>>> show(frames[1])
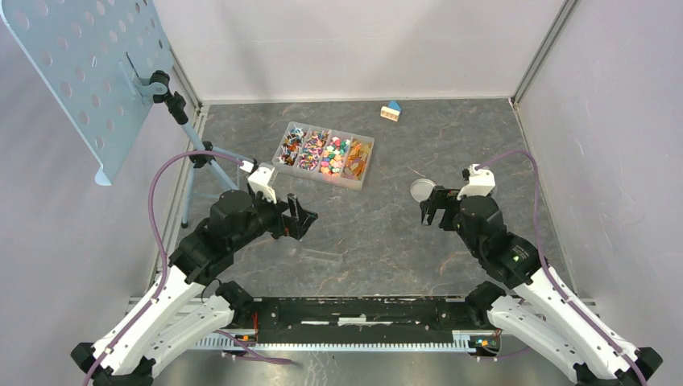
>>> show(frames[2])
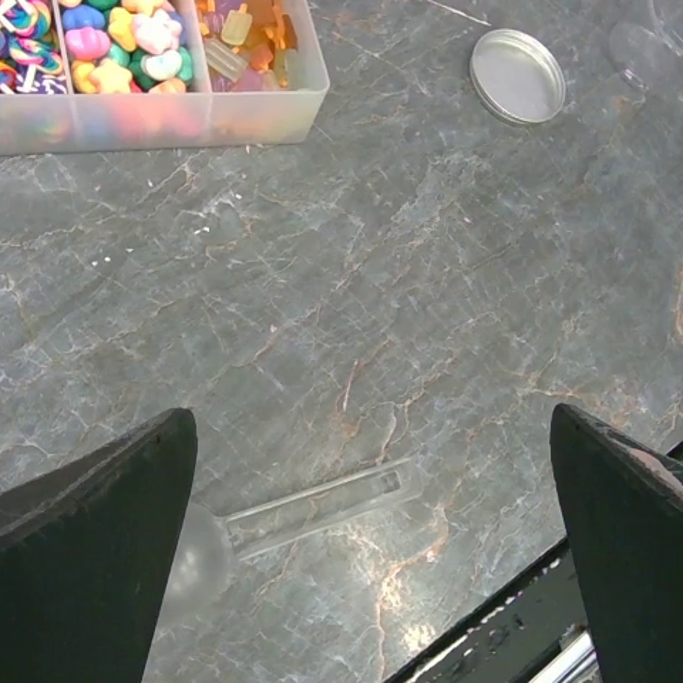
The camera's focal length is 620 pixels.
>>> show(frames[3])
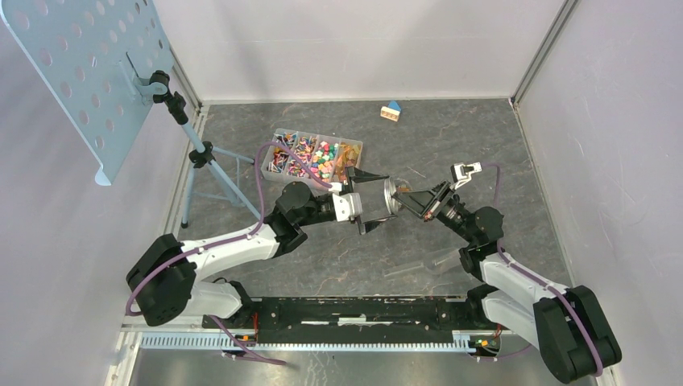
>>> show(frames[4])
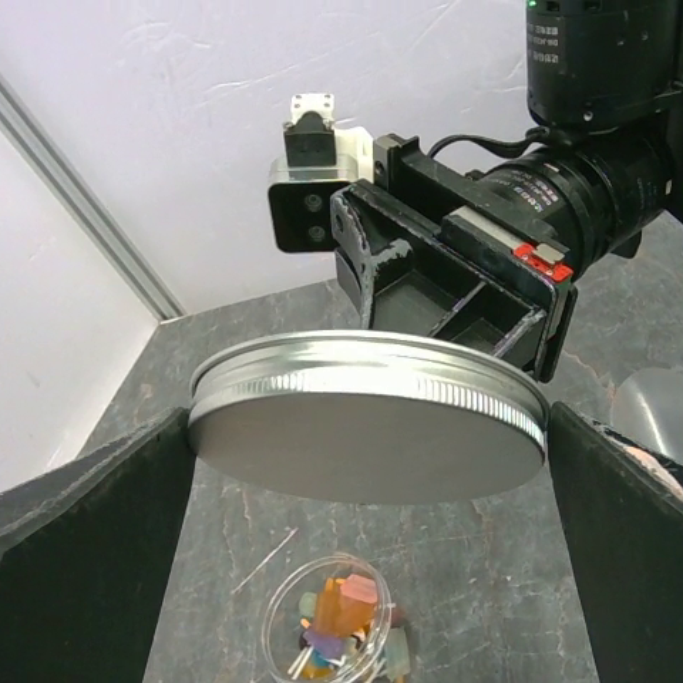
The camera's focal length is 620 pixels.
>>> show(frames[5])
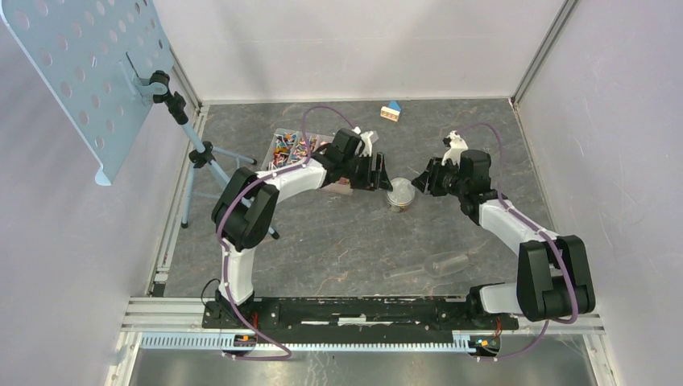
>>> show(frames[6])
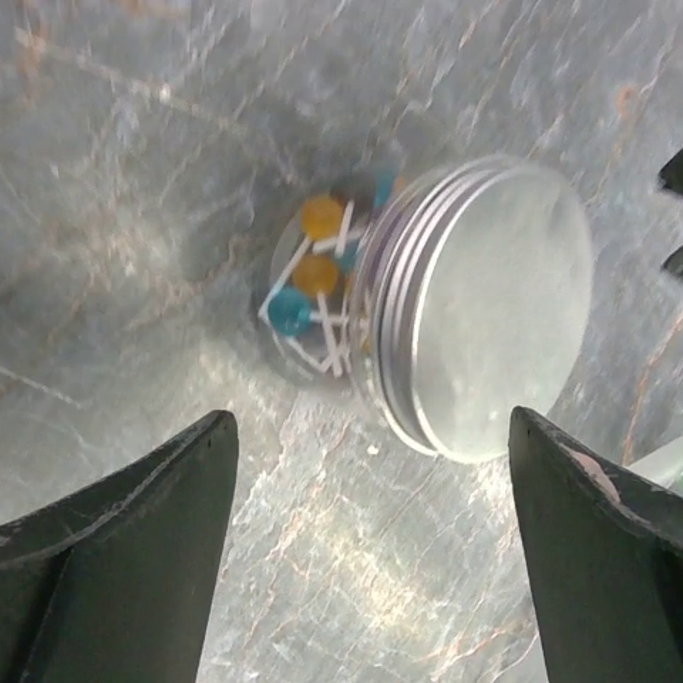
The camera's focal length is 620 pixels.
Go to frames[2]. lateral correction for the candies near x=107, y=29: Left: 15 centimeters.
